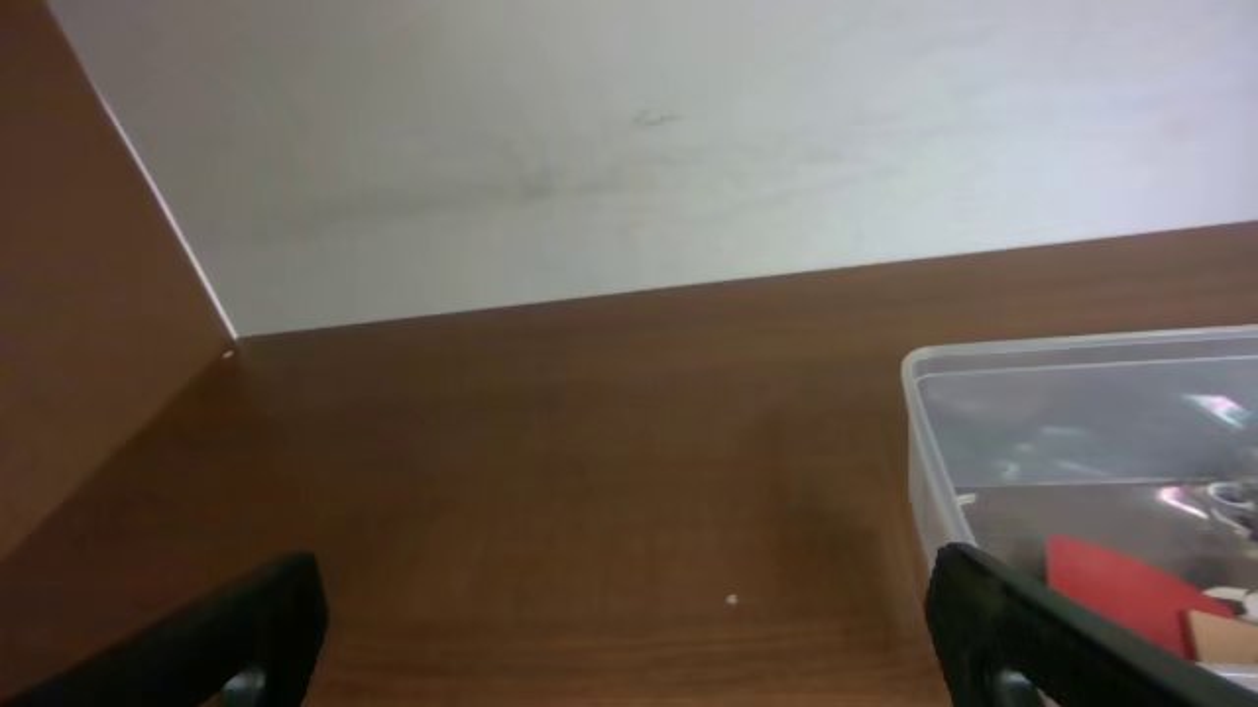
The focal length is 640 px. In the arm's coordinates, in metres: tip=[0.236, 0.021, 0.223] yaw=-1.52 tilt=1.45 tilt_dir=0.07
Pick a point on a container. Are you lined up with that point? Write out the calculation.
Container: at (1086, 433)
Going straight down, the gripper lands: below the picture
Gap right in the picture ~ 0.230 m
Gap up in the picture ~ 0.216 m
Picture right, in the arm's axes = (cos(yaw), sin(yaw)) = (cos(-1.52), sin(-1.52)) = (0.051, -0.999)
Picture up, in the arm's axes = (-sin(yaw), cos(yaw)) = (0.999, 0.051)
Move = gap right * picture right + gap up * picture up = 0.230 * (0.051, -0.999) + 0.216 * (0.999, 0.051) = (0.228, -0.219) m
Target = tip + move = (0.236, 0.021) + (0.228, -0.219) = (0.464, -0.198) m
Distance to move = sqrt(0.228**2 + (-0.219)**2) = 0.316 m
Lined up (within 0.02 m)? 0.316 >= 0.02, so no
